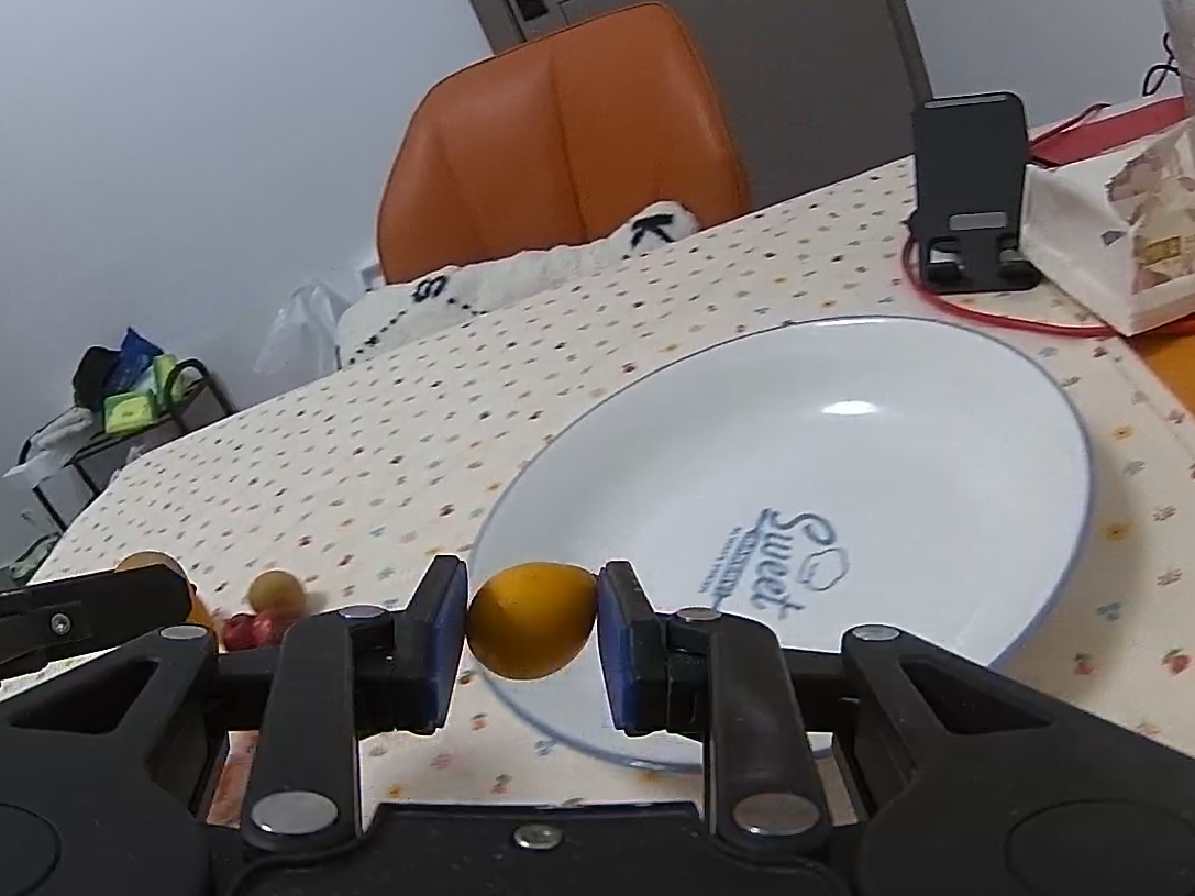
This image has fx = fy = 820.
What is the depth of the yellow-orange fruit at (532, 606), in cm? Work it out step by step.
Physical size ≈ 1.9 cm
Endpoints: (532, 562), (532, 679)
Size in pixels = 679 - 562 = 117 px
Depth = focal length · physical size / size in pixels = 820 · 1.9 / 117 = 13.3 cm
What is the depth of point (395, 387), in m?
0.56
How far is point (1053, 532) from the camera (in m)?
0.19
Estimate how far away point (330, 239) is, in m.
1.86
